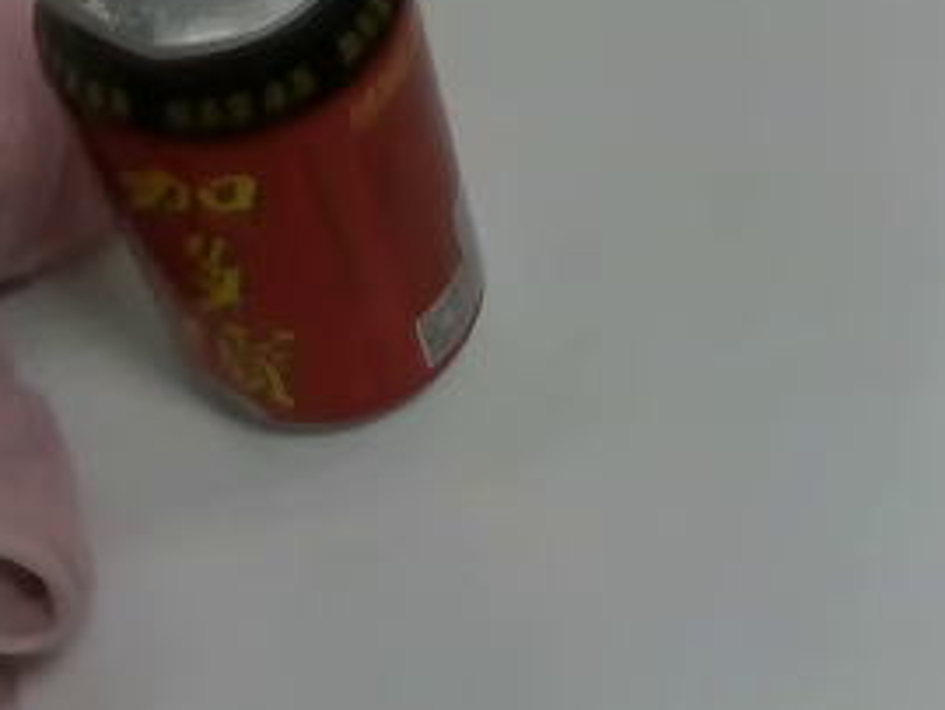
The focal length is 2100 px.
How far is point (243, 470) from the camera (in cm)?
39.9
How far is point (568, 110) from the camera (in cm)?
45.0
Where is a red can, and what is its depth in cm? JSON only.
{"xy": [260, 127], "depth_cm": 31.8}
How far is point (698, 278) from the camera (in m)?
0.420
